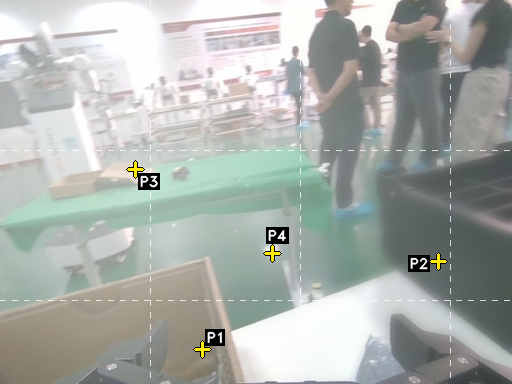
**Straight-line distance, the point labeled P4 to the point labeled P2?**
5.2 ft.

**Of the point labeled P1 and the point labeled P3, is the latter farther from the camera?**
Yes.

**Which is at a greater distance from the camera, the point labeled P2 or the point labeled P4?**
The point labeled P4.

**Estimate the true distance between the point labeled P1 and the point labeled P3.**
4.0 ft.

